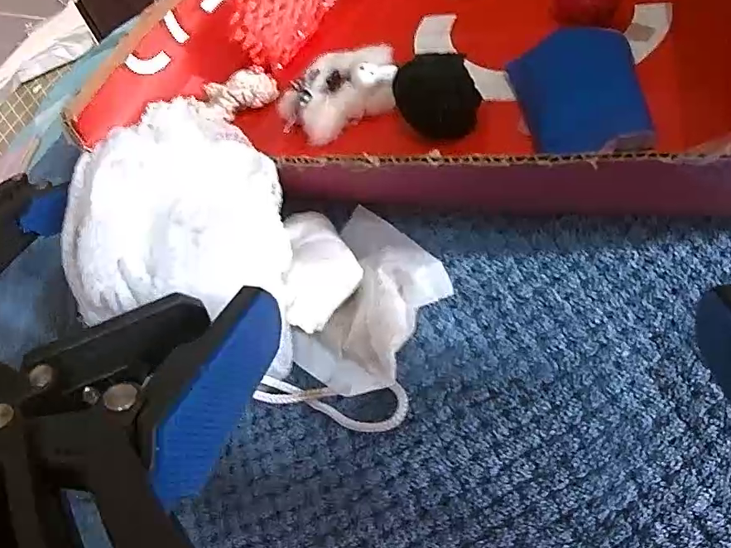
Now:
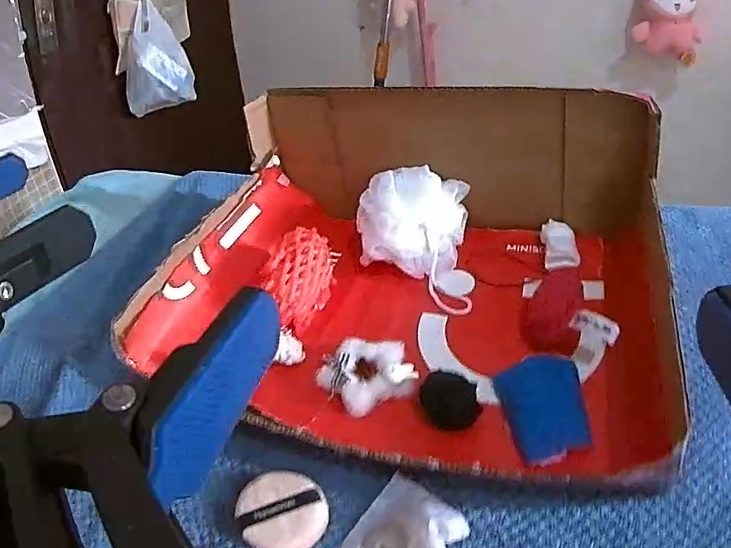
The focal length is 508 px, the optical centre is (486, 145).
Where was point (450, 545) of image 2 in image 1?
[418, 316]
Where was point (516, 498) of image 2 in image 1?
[532, 236]
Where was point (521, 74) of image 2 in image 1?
out of view
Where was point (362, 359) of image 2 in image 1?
[334, 73]
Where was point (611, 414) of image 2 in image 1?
[684, 99]
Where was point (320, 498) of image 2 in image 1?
hidden
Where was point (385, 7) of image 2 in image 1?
out of view
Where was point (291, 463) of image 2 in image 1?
hidden
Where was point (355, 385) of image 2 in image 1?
[319, 102]
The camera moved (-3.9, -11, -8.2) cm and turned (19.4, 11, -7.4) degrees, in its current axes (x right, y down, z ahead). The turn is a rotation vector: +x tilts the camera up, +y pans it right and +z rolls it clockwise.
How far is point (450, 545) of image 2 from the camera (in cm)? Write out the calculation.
Same point in image 1: (418, 316)
Lens distortion: too large to triangulate
Estimated depth ≈ 20.2 cm
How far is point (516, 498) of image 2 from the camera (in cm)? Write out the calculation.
Same point in image 1: (532, 236)
Lens distortion: too large to triangulate
Estimated depth ≈ 22.7 cm
